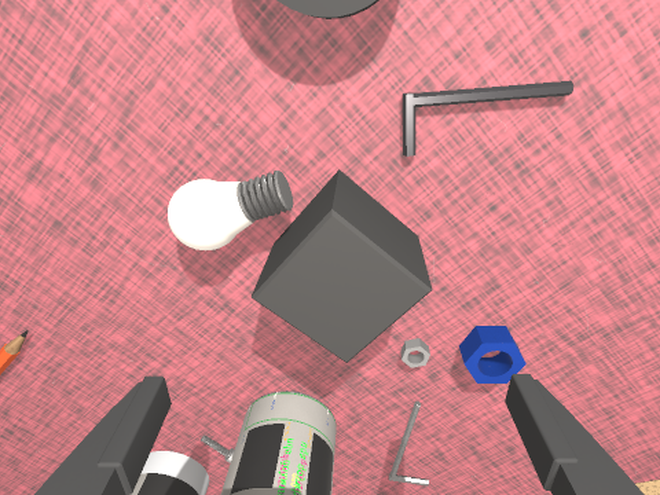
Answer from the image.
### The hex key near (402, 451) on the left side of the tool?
nope

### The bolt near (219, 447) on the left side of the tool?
yep

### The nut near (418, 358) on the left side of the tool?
nope

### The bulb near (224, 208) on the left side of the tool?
yep

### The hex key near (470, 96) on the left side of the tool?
nope

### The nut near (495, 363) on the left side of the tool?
nope

